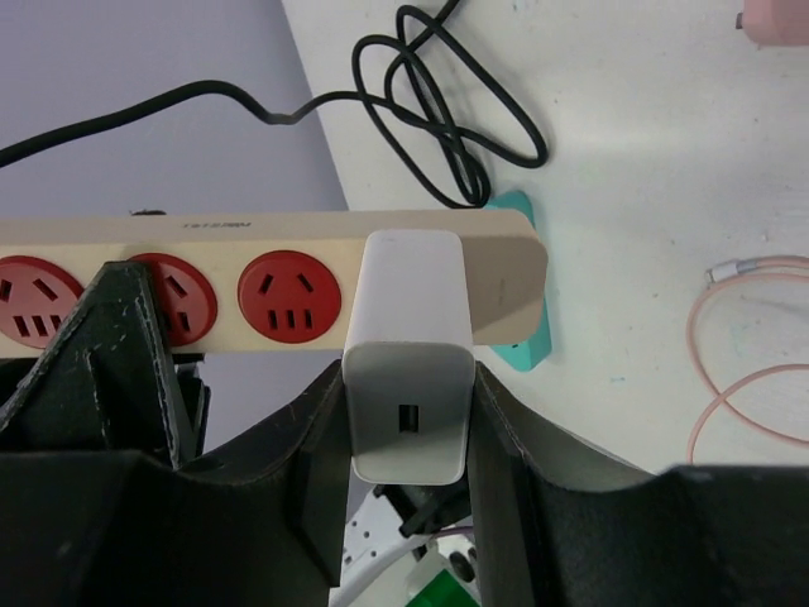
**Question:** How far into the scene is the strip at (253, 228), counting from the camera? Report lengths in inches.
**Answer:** About 6.8 in from the camera.

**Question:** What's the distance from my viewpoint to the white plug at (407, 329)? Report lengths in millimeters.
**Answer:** I'd say 117 mm.

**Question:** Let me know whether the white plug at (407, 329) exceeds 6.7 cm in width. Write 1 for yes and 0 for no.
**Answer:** 0

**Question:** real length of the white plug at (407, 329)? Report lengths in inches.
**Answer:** I'd say 3.0 in.

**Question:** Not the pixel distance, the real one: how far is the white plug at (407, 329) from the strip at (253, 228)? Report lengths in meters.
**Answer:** About 0.084 m.

